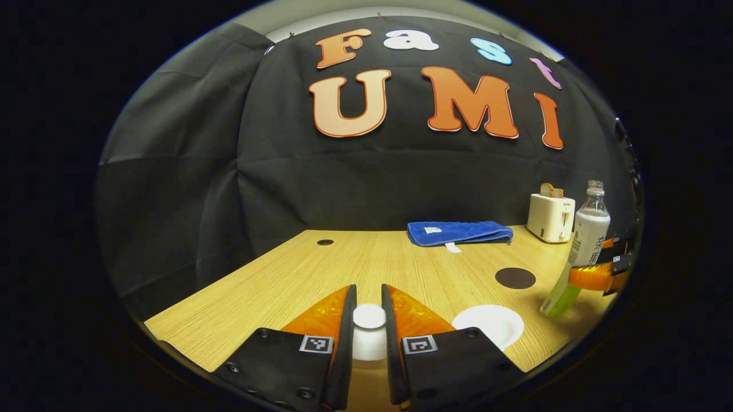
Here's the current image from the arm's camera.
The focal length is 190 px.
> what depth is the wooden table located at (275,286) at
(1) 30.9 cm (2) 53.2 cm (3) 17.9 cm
(1) 30.9 cm
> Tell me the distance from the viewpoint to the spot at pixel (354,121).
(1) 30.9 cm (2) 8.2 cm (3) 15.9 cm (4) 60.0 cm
(4) 60.0 cm
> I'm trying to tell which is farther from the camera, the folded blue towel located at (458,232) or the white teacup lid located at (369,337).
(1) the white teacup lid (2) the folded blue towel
(2) the folded blue towel
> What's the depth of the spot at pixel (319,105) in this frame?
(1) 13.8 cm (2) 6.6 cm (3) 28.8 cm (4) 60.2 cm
(4) 60.2 cm
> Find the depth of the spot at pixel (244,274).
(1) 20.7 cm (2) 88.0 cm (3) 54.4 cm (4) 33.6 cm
(4) 33.6 cm
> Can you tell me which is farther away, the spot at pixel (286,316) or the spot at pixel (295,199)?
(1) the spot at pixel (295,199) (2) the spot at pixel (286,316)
(1) the spot at pixel (295,199)
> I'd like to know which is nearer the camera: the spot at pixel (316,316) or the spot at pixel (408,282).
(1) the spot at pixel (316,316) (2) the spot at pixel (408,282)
(1) the spot at pixel (316,316)
